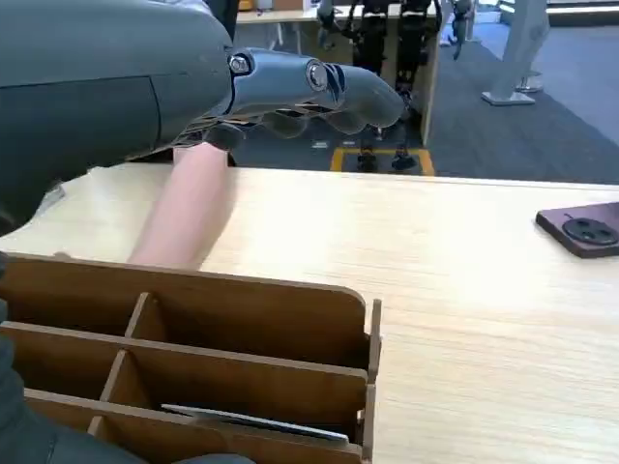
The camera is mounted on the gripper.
Which of the surface at column 214, row 241 and the surface at column 592, row 329 is at the greater distance from the camera? The surface at column 214, row 241
Which of the surface at column 514, row 335 and the surface at column 611, row 416 is at the greater distance from the camera? The surface at column 514, row 335
I need the actual distance from the surface at column 611, row 416 to the surface at column 406, row 347, not the on-screen one. Roughly 12.7 centimetres
